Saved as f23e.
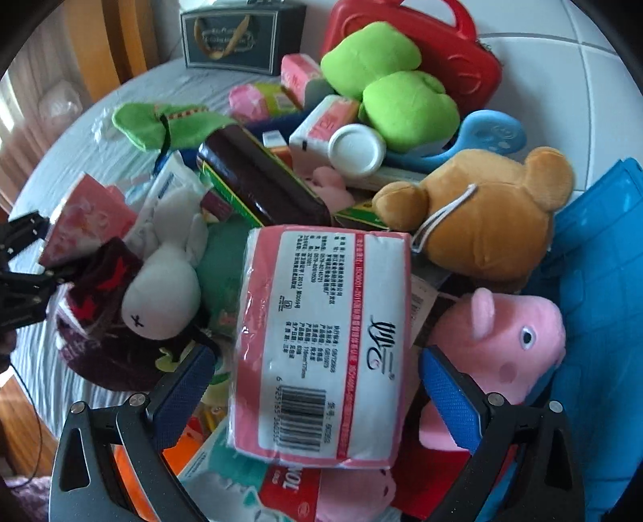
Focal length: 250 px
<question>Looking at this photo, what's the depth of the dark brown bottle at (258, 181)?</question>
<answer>0.169 metres.</answer>
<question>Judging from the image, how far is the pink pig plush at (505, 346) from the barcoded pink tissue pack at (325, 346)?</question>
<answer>0.128 metres.</answer>
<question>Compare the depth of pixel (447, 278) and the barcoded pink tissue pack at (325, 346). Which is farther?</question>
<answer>Pixel (447, 278).</answer>
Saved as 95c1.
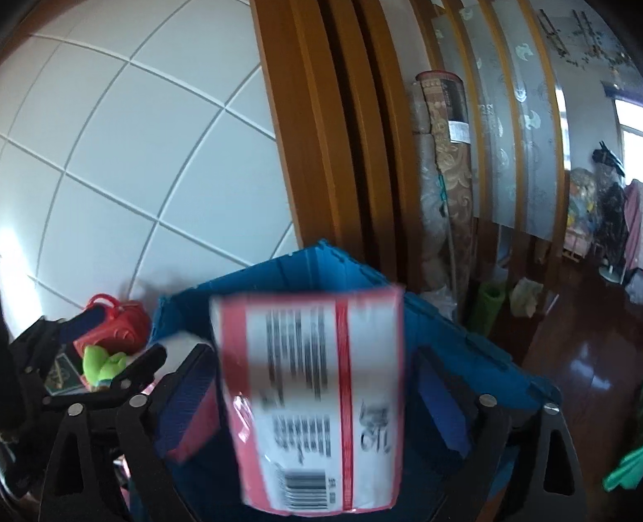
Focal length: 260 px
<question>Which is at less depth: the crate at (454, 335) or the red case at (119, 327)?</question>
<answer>The crate.</answer>
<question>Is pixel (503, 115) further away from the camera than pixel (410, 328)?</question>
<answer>Yes.</answer>
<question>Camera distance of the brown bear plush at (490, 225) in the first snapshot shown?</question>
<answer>0.121 metres.</answer>
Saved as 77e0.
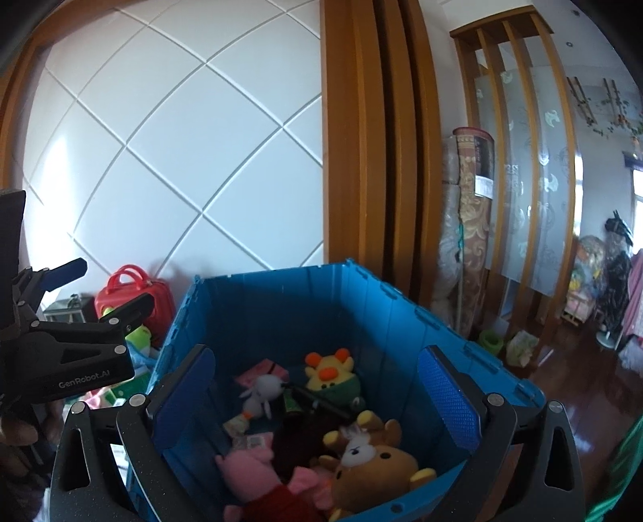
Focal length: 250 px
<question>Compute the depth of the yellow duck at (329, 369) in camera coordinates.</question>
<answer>0.527 metres.</answer>
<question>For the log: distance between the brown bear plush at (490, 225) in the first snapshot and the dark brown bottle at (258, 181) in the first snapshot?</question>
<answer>0.160 metres.</answer>
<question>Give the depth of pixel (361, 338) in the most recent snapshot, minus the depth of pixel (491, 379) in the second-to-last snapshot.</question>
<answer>0.351 metres.</answer>
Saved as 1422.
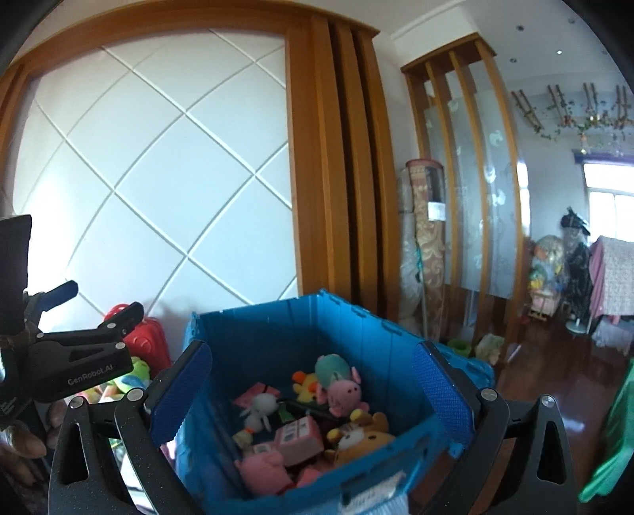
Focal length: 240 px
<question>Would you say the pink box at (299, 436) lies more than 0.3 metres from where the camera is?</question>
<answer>Yes.</answer>
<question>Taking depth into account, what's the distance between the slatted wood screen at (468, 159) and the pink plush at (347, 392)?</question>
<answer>1.365 metres.</answer>
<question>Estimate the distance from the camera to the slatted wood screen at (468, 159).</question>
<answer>1.097 metres.</answer>
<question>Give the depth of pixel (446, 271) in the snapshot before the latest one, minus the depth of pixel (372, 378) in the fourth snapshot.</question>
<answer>0.483 metres.</answer>
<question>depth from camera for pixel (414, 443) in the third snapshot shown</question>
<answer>0.338 metres.</answer>
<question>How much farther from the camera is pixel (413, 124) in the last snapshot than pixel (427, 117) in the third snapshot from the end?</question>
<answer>0.374 metres.</answer>
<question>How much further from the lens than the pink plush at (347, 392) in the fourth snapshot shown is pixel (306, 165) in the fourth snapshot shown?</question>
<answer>0.412 metres.</answer>
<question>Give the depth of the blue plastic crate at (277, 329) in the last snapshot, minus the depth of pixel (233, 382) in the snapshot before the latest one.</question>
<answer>0.140 metres.</answer>
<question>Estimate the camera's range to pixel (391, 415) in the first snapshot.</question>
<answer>0.095 metres.</answer>
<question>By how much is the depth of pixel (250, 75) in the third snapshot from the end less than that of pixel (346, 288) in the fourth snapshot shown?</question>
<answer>0.339 metres.</answer>
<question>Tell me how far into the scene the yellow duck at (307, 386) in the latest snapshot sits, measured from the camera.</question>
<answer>0.613 metres.</answer>
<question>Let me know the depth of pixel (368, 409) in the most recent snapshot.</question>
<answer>0.488 metres.</answer>
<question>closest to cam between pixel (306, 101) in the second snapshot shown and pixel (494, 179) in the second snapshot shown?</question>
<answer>Pixel (306, 101) in the second snapshot shown.</answer>
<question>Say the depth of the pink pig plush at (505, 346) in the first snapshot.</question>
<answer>0.128 metres.</answer>
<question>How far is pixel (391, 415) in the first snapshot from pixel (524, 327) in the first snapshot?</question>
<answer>0.118 metres.</answer>
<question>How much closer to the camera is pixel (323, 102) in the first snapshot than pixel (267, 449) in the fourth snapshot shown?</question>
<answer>0.133 metres.</answer>
